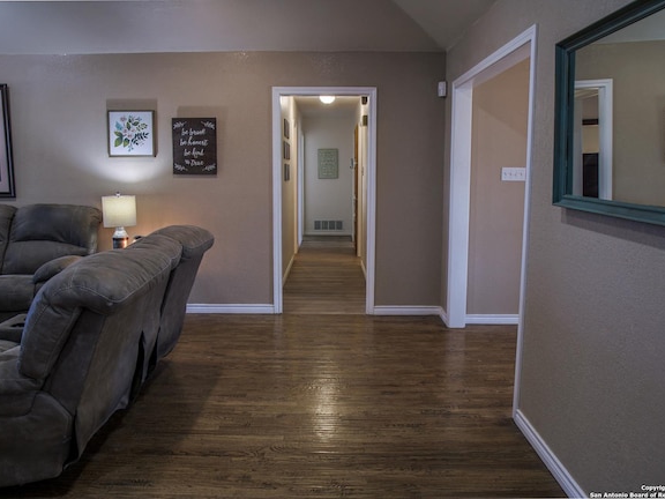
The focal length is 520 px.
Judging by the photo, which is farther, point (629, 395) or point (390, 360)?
point (390, 360)

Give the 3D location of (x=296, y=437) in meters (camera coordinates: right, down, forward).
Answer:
(-0.18, 0.92, 2.54)

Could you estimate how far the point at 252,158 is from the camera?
4591 millimetres

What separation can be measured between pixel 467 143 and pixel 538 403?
2331mm

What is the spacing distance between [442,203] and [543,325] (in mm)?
2323

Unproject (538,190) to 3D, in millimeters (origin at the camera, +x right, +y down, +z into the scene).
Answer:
(952, -275, 2422)

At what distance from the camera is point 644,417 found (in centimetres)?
163

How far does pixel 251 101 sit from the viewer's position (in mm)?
4516

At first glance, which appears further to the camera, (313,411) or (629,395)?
(313,411)

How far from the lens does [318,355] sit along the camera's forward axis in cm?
368

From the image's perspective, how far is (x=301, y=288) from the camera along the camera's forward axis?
19.2 ft

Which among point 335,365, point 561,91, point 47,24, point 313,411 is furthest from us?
point 47,24

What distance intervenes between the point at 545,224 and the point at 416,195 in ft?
7.50

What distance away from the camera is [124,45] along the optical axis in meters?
4.34

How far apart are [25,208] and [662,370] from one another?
180 inches

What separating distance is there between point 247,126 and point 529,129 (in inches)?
105

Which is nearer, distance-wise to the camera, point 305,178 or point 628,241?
point 628,241

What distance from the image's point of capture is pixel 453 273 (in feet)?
14.0

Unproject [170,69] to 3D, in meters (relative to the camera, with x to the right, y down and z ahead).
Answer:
(-1.41, -1.56, 4.47)

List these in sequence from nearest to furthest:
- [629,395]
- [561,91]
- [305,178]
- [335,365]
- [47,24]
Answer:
[629,395]
[561,91]
[335,365]
[47,24]
[305,178]

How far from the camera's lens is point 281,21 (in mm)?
4078

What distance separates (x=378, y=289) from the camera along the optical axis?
4.71 meters

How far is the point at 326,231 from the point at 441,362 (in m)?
7.32
